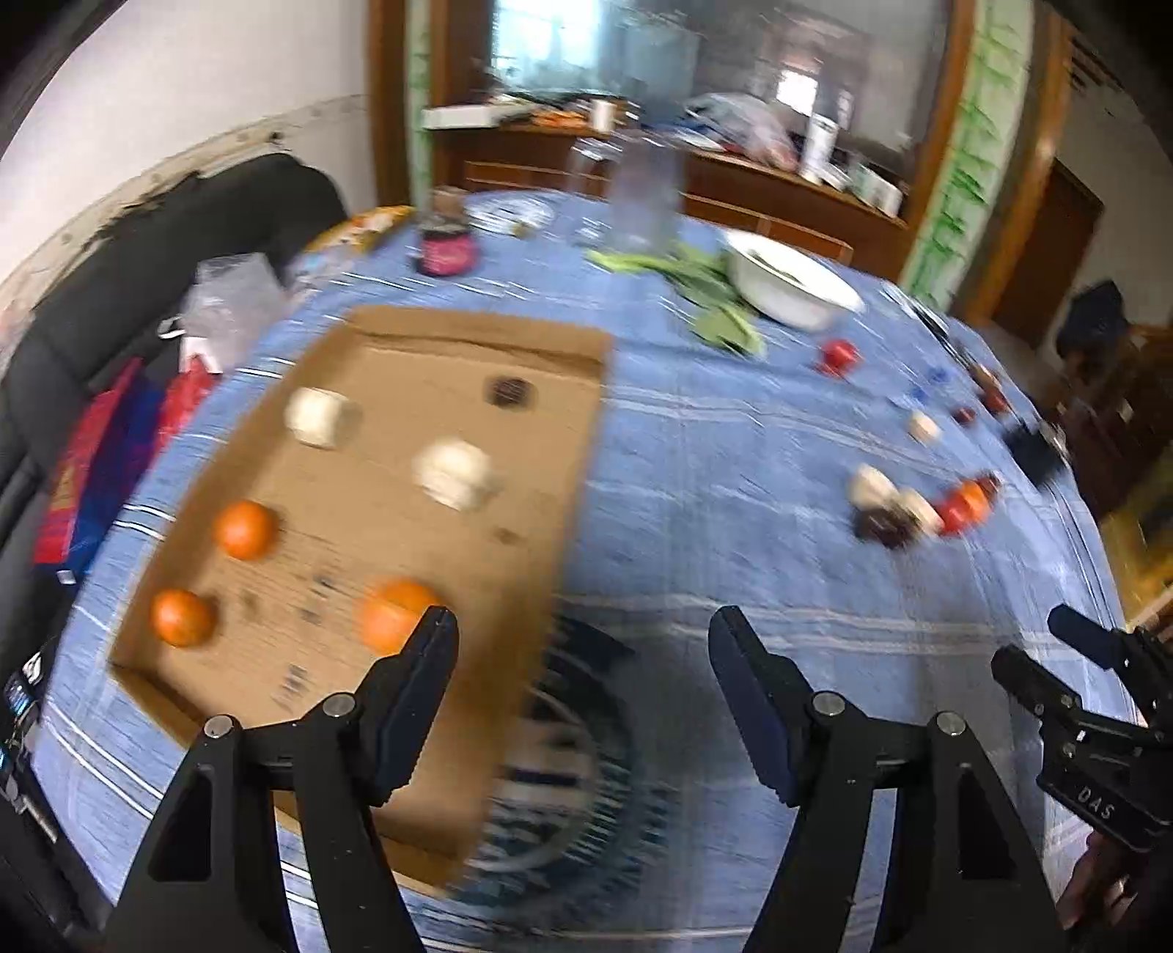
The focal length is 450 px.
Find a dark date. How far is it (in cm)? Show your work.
Location: (508, 391)
Edges: (486, 392), (532, 392)
Size in the image = 532 - 486 = 46 px
Real size ≈ 2.9 cm
Distance from the camera = focal length · real size / size in the image = 450 · 2.9 / 46 = 28.4 cm
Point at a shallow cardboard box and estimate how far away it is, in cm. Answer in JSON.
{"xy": [558, 352], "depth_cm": 29.2}
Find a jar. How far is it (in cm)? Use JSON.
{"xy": [446, 250], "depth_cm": 37.5}
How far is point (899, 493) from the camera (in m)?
0.251
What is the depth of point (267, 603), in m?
0.182
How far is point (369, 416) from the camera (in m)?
0.266
